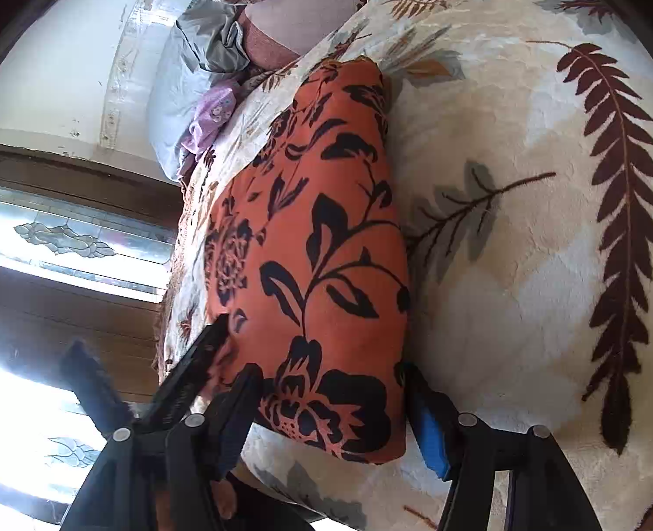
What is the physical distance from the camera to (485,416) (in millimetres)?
82

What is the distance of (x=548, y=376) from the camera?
0.068 metres

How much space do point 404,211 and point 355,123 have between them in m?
0.058

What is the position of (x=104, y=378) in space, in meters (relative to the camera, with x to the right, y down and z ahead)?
(-0.160, 0.074, 0.129)

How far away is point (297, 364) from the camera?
0.108 meters

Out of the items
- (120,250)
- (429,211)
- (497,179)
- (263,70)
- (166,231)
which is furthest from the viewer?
(166,231)

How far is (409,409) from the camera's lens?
9.2 cm

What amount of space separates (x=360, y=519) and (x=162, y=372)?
0.610 metres

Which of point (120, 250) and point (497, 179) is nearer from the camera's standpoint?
point (497, 179)

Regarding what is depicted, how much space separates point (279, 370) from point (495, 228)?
12.0cm

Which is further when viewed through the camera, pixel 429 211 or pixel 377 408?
pixel 429 211

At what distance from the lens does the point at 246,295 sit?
160 mm

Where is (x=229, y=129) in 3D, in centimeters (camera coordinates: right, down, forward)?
(-23.7, -34.2, 57.0)

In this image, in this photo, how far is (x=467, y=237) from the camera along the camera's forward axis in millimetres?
114

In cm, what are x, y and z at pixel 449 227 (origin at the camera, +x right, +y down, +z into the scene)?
(6.2, -2.0, 12.4)

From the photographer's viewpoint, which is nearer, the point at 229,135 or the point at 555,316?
the point at 555,316

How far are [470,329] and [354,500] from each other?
4.86 inches

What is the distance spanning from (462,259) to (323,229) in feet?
0.214

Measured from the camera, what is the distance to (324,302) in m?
0.104

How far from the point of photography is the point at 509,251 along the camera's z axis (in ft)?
0.316

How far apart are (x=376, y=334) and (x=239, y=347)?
3.87 inches

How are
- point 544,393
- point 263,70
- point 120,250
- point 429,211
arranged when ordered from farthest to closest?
1. point 120,250
2. point 263,70
3. point 429,211
4. point 544,393

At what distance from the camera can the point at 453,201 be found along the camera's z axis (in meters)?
0.126
